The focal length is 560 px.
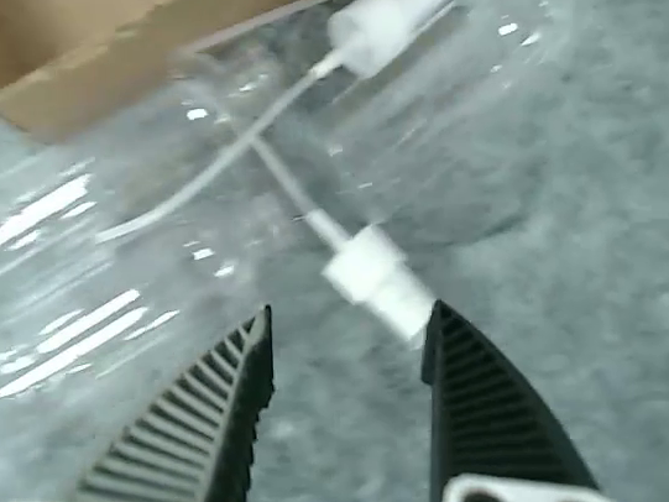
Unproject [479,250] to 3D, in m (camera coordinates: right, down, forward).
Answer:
(0.062, 0.000, 0.239)

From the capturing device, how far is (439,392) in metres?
0.101

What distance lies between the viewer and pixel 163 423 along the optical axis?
0.096 metres

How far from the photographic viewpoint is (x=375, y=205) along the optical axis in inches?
9.49

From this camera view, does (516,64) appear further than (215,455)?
Yes

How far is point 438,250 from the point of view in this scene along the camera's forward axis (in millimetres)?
239

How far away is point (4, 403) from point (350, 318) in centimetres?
15.2

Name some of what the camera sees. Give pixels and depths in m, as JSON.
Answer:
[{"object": "worktop", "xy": [606, 186], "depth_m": 0.241}]

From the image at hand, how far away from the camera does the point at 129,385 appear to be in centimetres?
23.5

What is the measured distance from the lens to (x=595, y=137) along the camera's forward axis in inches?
9.54

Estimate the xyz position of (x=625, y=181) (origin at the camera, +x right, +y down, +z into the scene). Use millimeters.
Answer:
(124, -30, 241)

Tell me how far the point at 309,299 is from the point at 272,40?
115 mm

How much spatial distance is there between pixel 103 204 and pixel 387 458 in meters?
0.162

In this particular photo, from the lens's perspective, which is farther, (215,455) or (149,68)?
(149,68)

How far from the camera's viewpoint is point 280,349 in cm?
23.3

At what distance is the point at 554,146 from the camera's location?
0.243 metres

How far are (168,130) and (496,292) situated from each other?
0.157 meters
